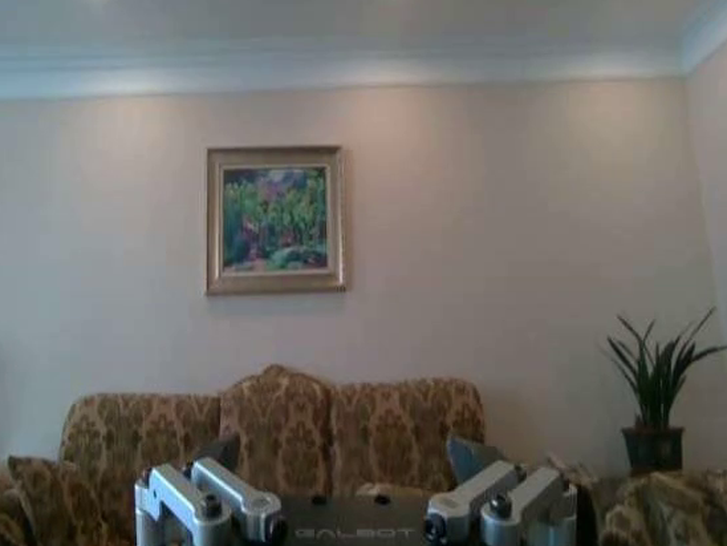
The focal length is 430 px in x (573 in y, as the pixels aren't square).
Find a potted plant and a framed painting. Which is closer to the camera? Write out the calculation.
Potted plant: pixel (658, 384), depth ~ 214.7 cm
Framed painting: pixel (276, 219), depth ~ 247.0 cm
Depths: 214.7 < 247.0
Closer to the camera: potted plant
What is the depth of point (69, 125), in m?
2.533
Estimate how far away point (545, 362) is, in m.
2.376
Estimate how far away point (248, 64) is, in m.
2.578
